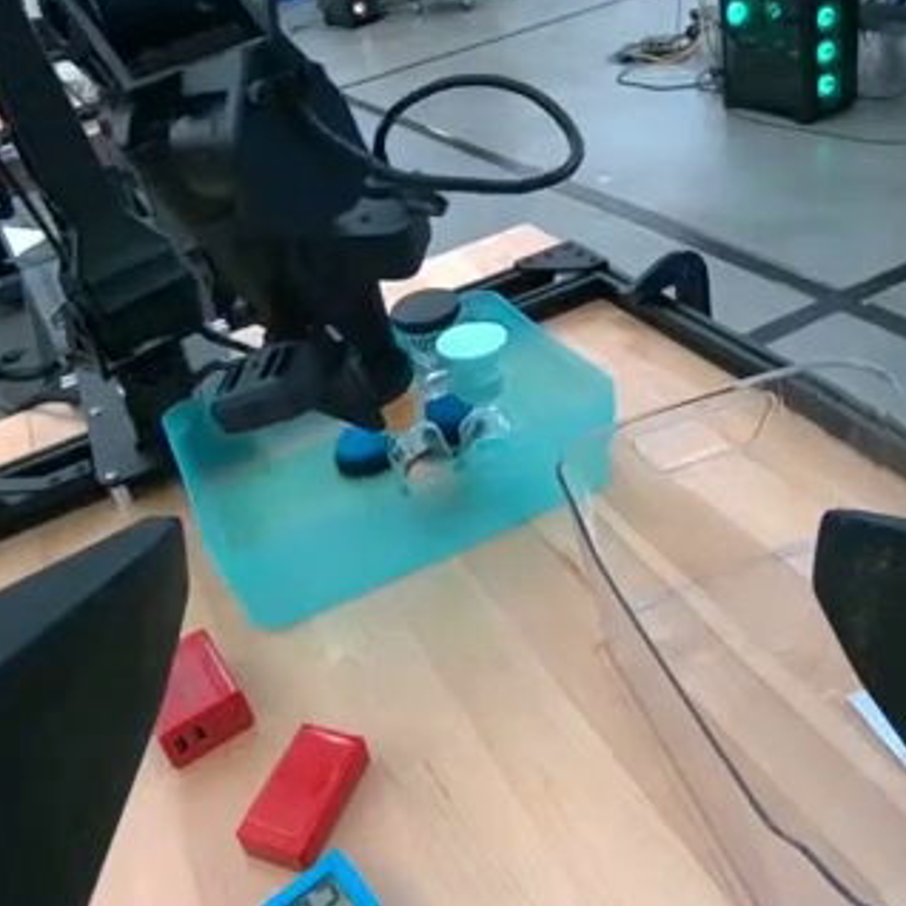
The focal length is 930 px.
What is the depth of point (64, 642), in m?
0.078
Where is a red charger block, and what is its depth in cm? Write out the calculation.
Pixel: (294, 813)
Endpoints: (270, 858), (337, 732)
Apparent size = sqrt((337 - 270)**2 + (858 - 732)**2) = 143 px
True size ~ 6.1 cm
Distance = focal length * true size / apparent size = 930 * 6.1 / 143 = 39.7 cm
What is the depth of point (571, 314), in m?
0.770
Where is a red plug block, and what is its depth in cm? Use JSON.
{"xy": [206, 713], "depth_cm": 45.5}
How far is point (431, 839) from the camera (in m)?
0.400
